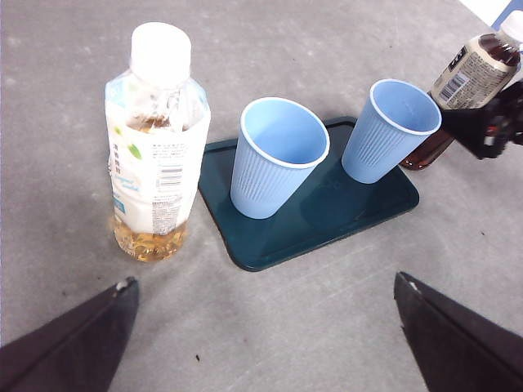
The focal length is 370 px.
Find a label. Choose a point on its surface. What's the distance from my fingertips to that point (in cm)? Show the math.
Where the fingertips would meet: pixel (270, 285), depth ≈ 12.3 cm
Label: pixel (472, 77), depth ≈ 39.9 cm
Ahead = object depth - fingertip depth = 39.9 - 12.3 = 27.6 cm
Right of the fingertips ≈ 21.8 cm
Down from the fingertips ≈ -15.7 cm
Straight-line distance = √(ahead² + right² + down²) = √(27.6² + 21.8² + (-15.7)²) = 38.5 cm
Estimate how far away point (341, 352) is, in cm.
33.9
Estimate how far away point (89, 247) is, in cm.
33.1
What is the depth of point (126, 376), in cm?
28.4
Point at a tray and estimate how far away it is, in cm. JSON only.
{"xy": [331, 207], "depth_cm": 42.3}
